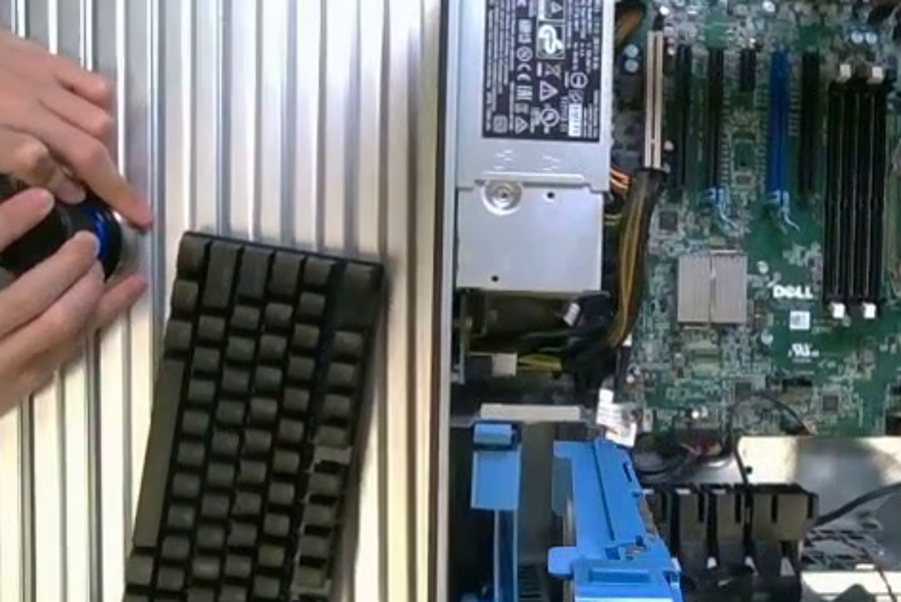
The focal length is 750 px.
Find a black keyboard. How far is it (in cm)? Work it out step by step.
Pixel: (251, 467)
Edge pixels: (137, 510), (339, 543)
Apparent span = sqrt((339 - 137)^2 + (543 - 510)^2) = 205 px
Real span: about 12.3 cm
Distance from the camera = focal length * real span / apparent span = 750 * 12.3 / 205 = 45.0 cm
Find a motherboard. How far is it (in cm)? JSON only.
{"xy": [861, 236], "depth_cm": 48.6}
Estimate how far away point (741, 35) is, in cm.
47.9
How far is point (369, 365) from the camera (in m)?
0.475
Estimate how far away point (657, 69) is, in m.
0.462
